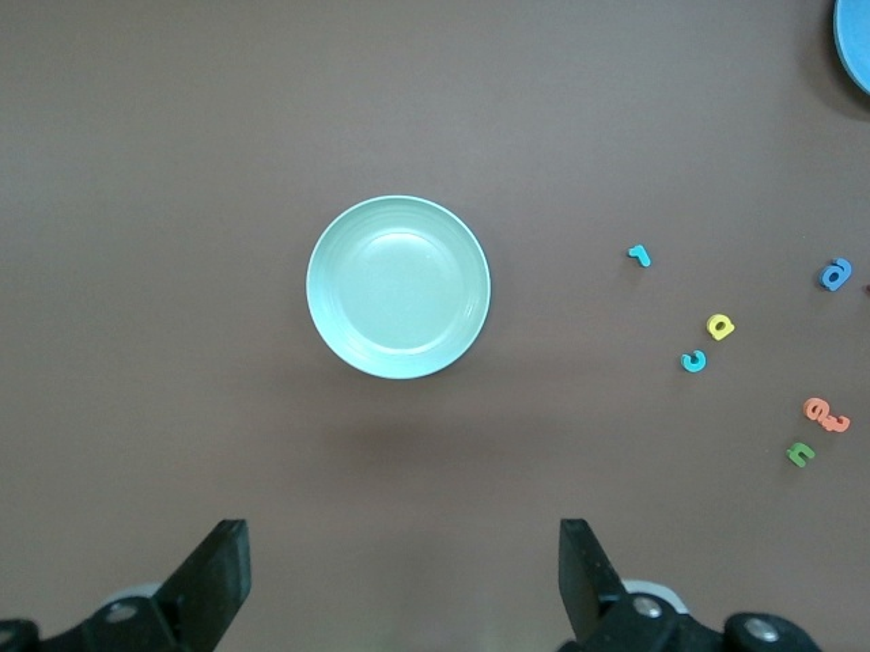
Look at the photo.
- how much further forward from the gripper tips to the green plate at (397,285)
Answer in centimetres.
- 43.0 centimetres.
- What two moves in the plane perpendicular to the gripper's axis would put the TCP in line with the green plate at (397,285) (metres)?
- 0.037 metres to the left, 0.076 metres up.
